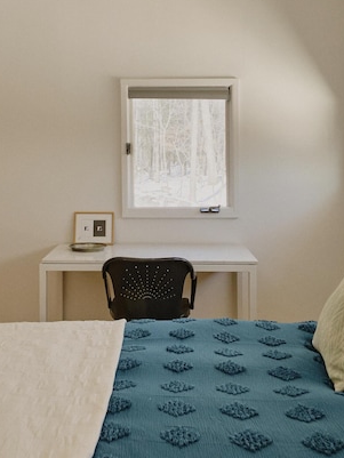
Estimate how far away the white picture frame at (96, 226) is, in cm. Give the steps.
Edge pixels: (73, 228), (114, 228)
True size ≈ 26.3 cm
Size in the image = 114 - 73 = 41 px
Focal length ≈ 630 px
Distance from the camera = focal length × true size / size in the image = 630 × 26.3 / 41 = 404.1 cm
